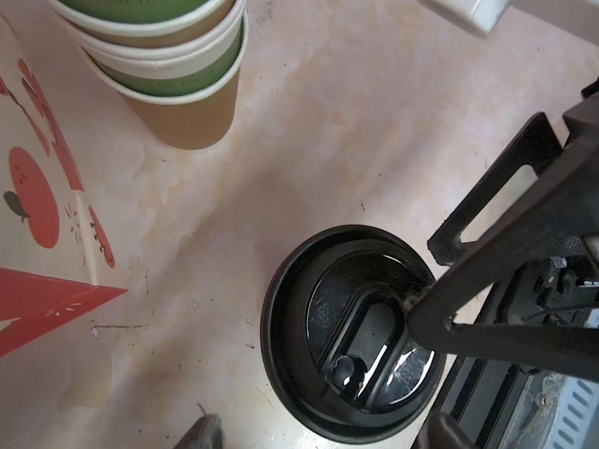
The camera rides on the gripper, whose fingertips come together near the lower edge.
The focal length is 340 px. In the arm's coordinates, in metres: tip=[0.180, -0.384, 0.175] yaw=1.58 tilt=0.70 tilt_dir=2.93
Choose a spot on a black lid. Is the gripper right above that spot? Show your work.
Black lid: at (353, 377)
Where the gripper would land: (297, 404)
Gap right in the picture ≈ 0.021 m
Gap up in the picture ≈ 0.010 m
Picture right, in the arm's axes = (cos(yaw), sin(yaw)) = (cos(1.58), sin(1.58)) = (-0.009, 1.000)
Picture up, in the arm's axes = (-sin(yaw), cos(yaw)) = (-1.000, -0.009)
Move = gap right × picture right + gap up × picture up = 0.021 × (-0.009, 1.000) + 0.010 × (-1.000, -0.009) = (-0.010, 0.021) m
Target = tip + move = (0.180, -0.384) + (-0.010, 0.021) = (0.170, -0.363) m
Distance to move = √((-0.010)² + 0.021²) = 0.023 m
Lined up (within 0.02 m)? 0.023 ≥ 0.02, so no
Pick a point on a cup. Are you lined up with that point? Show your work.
Cup: at (165, 32)
Where the gripper would land: (297, 404)
Gap right in the picture ≈ -0.056 m
Gap up in the picture ≈ 0.132 m
Picture right, in the arm's axes = (cos(yaw), sin(yaw)) = (cos(1.58), sin(1.58)) = (-0.009, 1.000)
Picture up, in the arm's axes = (-sin(yaw), cos(yaw)) = (-1.000, -0.009)
Move = gap right × picture right + gap up × picture up = -0.056 × (-0.009, 1.000) + 0.132 × (-1.000, -0.009) = (-0.131, -0.057) m
Target = tip + move = (0.180, -0.384) + (-0.131, -0.057) = (0.049, -0.441) m
Distance to move = √((-0.131)² + (-0.057)²) = 0.143 m
Lined up (within 0.02 m)? 0.143 ≥ 0.02, so no
